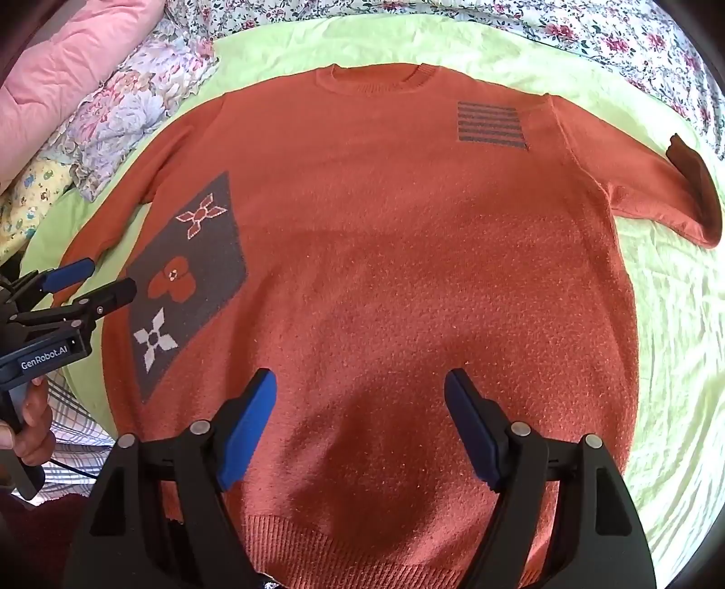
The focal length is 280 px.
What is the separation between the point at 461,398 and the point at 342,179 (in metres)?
0.22

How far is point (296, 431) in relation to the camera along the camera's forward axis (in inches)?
6.30

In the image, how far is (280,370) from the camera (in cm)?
17.4

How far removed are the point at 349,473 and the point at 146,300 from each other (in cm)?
24.2

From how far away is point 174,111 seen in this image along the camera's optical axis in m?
0.39

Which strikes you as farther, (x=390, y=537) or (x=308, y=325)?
(x=308, y=325)

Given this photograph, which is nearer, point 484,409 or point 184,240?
point 484,409

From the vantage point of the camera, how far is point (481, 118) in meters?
0.25

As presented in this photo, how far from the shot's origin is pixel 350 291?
0.19 m

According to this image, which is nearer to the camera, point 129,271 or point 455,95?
point 129,271

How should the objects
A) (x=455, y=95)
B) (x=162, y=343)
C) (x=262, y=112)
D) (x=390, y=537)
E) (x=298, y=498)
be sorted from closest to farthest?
(x=390, y=537), (x=298, y=498), (x=162, y=343), (x=455, y=95), (x=262, y=112)

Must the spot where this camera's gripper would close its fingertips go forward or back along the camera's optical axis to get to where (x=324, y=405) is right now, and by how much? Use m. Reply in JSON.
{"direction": "forward", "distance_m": 0.036}

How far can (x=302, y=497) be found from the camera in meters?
0.14

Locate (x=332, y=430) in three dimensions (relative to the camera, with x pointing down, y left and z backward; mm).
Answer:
(80, 18, -158)

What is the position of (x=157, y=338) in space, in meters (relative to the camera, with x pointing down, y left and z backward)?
(0.034, 0.183, -0.199)

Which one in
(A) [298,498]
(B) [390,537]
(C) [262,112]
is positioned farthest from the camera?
(C) [262,112]

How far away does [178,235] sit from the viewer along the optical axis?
0.24m

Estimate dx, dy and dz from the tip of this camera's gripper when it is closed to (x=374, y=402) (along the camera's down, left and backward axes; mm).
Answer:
(26, -7, -31)

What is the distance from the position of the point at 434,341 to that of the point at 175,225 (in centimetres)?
28.4

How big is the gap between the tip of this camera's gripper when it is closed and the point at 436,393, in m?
0.05

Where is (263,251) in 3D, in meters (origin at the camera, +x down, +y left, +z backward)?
(-0.039, 0.080, -0.217)

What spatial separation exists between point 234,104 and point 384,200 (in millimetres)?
342

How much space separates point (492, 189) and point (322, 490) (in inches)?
10.35

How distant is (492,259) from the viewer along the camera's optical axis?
0.18 metres

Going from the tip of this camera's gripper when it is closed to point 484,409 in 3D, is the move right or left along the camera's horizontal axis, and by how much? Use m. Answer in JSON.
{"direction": "right", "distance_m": 0.038}

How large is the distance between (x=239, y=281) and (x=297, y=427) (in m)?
0.12

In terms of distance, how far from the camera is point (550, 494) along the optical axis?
10.8cm
